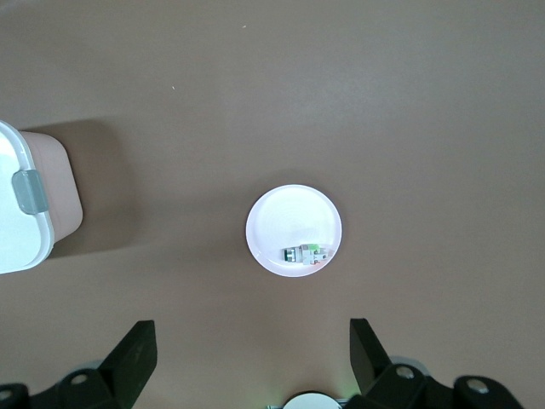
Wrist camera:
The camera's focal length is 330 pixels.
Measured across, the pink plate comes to 18.6cm.
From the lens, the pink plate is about 64.5cm away.
